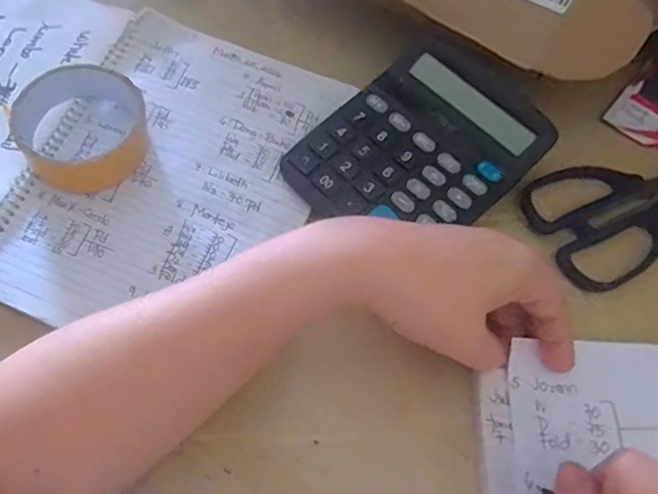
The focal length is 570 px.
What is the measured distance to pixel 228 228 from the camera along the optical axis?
0.37 meters

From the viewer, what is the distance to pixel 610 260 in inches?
15.44

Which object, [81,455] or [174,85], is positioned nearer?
[81,455]

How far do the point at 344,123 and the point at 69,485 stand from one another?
0.910ft

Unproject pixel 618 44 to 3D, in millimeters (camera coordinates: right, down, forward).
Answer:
(177, -127, 402)

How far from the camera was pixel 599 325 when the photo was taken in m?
0.38

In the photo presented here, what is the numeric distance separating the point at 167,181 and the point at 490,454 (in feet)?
0.84

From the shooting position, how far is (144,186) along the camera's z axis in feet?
1.21

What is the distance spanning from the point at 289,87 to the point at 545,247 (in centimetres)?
20.5

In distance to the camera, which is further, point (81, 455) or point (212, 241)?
point (212, 241)

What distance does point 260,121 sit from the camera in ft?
1.33

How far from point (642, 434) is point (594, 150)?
0.621 feet

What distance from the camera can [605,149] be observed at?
0.43m

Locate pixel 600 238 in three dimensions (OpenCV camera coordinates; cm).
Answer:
(16.8, -0.4, 39.8)

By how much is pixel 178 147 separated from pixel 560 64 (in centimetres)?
25.2

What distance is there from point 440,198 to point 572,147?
11.3cm

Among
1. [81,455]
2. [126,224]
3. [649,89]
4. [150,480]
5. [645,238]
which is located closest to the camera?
[81,455]

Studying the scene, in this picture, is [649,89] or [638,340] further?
[649,89]

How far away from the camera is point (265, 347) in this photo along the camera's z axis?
288mm

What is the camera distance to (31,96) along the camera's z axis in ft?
1.17

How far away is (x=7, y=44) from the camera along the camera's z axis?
0.41 meters

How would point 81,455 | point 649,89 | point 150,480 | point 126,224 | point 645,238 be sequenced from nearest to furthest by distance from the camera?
1. point 81,455
2. point 150,480
3. point 126,224
4. point 645,238
5. point 649,89

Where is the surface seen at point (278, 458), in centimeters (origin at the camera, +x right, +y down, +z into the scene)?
(-3.1, 12.1, 31.7)
